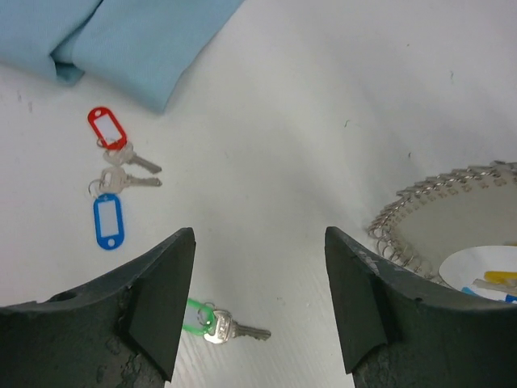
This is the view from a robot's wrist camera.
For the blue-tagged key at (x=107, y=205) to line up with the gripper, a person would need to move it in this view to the right.
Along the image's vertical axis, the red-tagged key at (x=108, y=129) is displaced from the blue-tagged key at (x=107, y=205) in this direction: up.
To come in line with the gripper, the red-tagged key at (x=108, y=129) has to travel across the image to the right.
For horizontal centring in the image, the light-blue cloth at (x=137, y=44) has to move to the right.
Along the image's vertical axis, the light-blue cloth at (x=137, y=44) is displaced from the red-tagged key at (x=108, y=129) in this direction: up.
